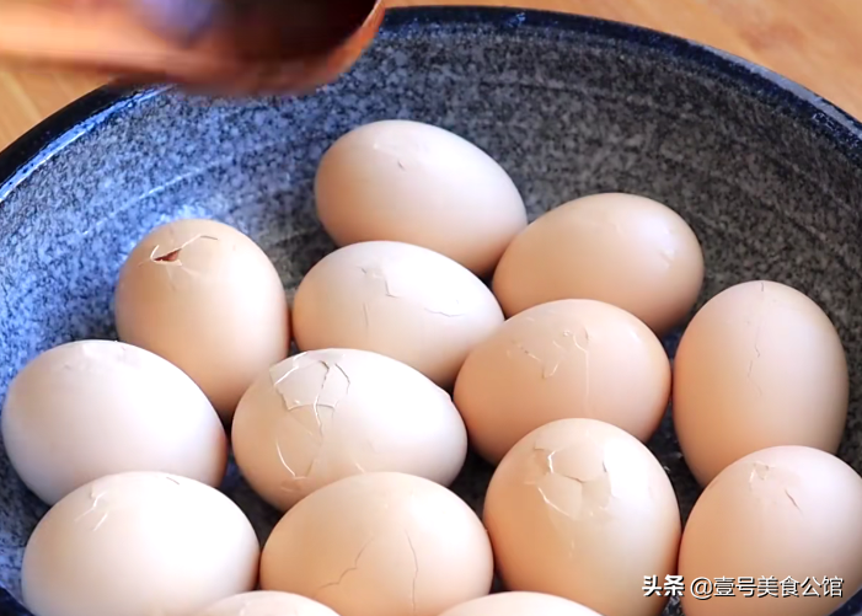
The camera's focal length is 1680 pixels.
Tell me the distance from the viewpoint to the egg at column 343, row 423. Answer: 39.7 cm
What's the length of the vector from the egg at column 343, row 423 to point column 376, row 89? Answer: 12.9 cm
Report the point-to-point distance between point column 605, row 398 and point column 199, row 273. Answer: 10.7 cm
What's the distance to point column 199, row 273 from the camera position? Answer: 42.7 cm
